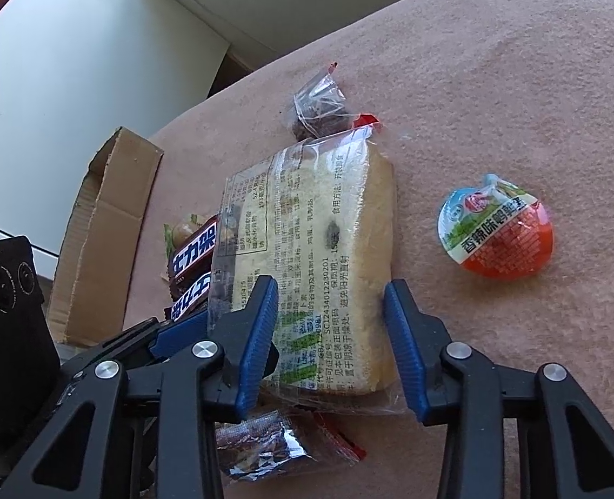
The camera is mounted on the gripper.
The camera's distance to the surface at (93, 52) comes out to 0.460 meters.
The distance between the lens and the surface at (488, 86) is 0.132 meters.
As far as I can tell, the surface at (565, 337) is 0.088 meters from the camera.
Going straight from the surface at (326, 271) to the surface at (586, 373) covers 0.105 meters.
The real-world distance between the surface at (377, 348) and the surface at (93, 52) is approximately 0.689 meters.
The distance from the camera to the surface at (586, 373) is 0.079 meters.
Relative to the camera, the surface at (313, 194) sits at a depth of 0.135 meters.
